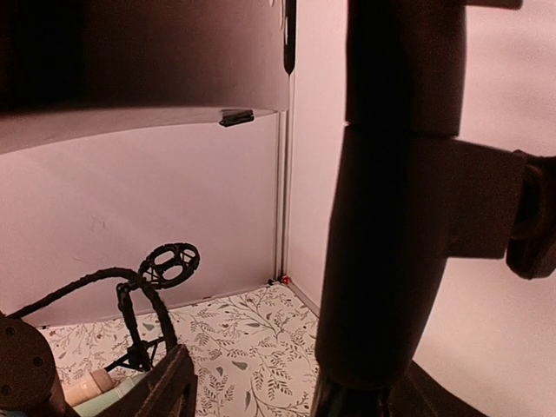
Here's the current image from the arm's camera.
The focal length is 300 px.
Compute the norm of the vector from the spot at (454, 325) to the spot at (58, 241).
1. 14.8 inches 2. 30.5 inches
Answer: 2
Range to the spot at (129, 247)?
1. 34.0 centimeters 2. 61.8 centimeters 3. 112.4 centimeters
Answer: 2
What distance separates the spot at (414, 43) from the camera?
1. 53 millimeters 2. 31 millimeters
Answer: 2
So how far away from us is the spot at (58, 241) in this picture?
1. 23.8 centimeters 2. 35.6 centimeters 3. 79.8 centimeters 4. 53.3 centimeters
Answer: 4
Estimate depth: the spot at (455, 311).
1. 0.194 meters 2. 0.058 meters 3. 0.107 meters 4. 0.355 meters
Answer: 4
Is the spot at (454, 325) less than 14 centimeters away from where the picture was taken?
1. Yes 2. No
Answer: 2
